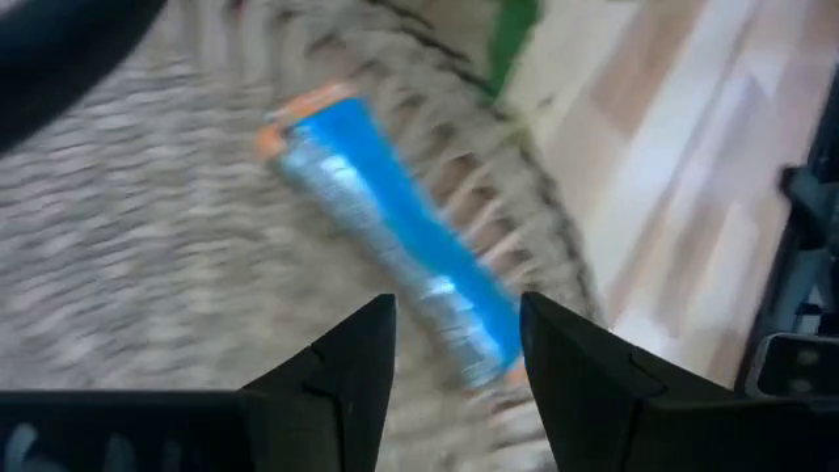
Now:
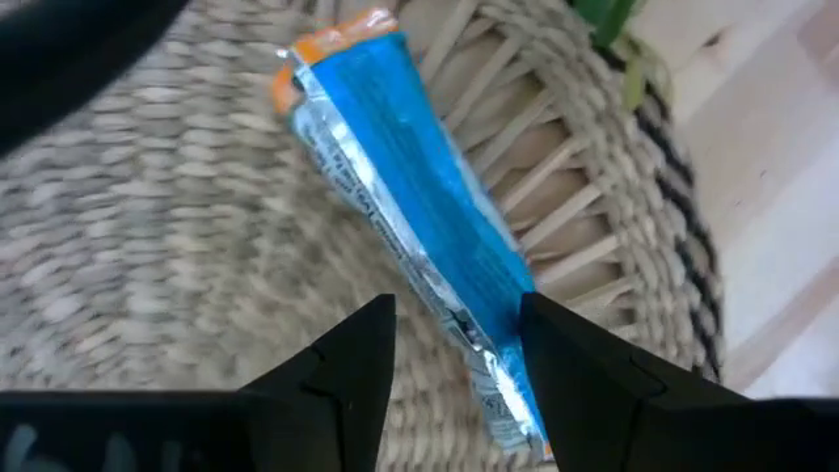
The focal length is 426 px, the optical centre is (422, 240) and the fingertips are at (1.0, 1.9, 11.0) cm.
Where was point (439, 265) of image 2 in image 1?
[415, 257]
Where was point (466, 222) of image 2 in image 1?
[425, 228]
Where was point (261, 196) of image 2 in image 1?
[261, 227]
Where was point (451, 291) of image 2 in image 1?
[426, 275]
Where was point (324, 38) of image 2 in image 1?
[311, 99]
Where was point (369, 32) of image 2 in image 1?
[340, 94]
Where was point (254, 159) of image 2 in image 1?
[253, 198]
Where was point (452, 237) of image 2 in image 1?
[420, 237]
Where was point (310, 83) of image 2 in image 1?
[302, 132]
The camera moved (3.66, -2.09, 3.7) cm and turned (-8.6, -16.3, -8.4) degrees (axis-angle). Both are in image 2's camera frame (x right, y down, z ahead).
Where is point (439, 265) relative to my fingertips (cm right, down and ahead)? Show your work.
In image 1: (415, 257)
Lens distortion: small
With the camera's turn undone = (415, 257) rotated by (8.6, 16.3, 8.4) degrees = (541, 200)
Disparity in x = 541 - 439 = 102 px
Pixels from centre = 541 - 422 = 119 px
Depth = (focal length × move right - pixels from centre × move ahead) / disparity = (426 × 3.66 - 119 × 3.7) / 102 = (1559.16 - 440.3) / 102 = 1118.86 / 102 = 11.0 cm
Right of the camera = (x - centre x) × depth / focal length = (439 - 422) × 11.0 / 426 = 0.4 cm
Down from the camera = (y - centre y) × depth / focal length = (265 - 240) × 11.0 / 426 = 0.6 cm
Offset = (right, down, depth) - fingertips = (0.4, 0.6, 11.0) - (1.0, 1.9, 11.0) = (-0.6, -1.3, 0.0) cm
Is that point where the fingertips would close? maybe
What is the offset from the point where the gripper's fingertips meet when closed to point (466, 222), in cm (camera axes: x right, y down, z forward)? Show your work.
In image 1: (425, 228)
Lens distortion: small
With the camera's turn undone = (425, 228) rotated by (8.6, 16.3, 8.4) degrees = (557, 171)
Disparity in x = 557 - 466 = 91 px
Pixels from centre = 557 - 422 = 135 px
Depth = (focal length × move right - pixels from centre × move ahead) / disparity = (426 × 3.66 - 135 × 3.7) / 91 = (1559.16 - 499.5) / 91 = 1059.66 / 91 = 11.6 cm
Right of the camera = (x - centre x) × depth / focal length = (466 - 422) × 11.6 / 426 = 1.2 cm
Down from the camera = (y - centre y) × depth / focal length = (222 - 240) × 11.6 / 426 = -0.5 cm
Offset = (right, down, depth) - fingertips = (1.2, -0.5, 11.6) - (1.0, 1.9, 11.0) = (0.2, -2.4, 0.6) cm
Is that point where the fingertips would close? no
